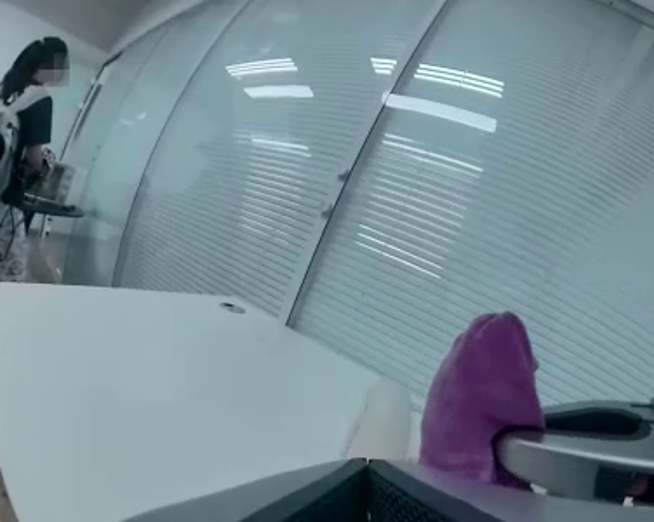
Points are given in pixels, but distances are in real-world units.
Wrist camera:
How much is the distance from pixel (472, 387) to pixel (498, 458)?
=> 4.6 centimetres.
In this picture, how far from the camera is pixel (180, 420)?
=> 21.7 centimetres.
Work out which of pixel (390, 107) and pixel (498, 458) is closer to the camera.
=> Pixel (498, 458).
Estimate the real-world distance between pixel (197, 107) and pixel (390, 107).
=> 90.0 centimetres.
How far does pixel (564, 348) sit from pixel (180, 420)?
=> 70.1 centimetres.
What's the camera-distance offset of pixel (197, 107) beyond pixel (564, 348)?
=> 72.0 centimetres.
Tell me which of pixel (519, 268) and pixel (472, 387) is more distant from the lens.
=> Pixel (519, 268).
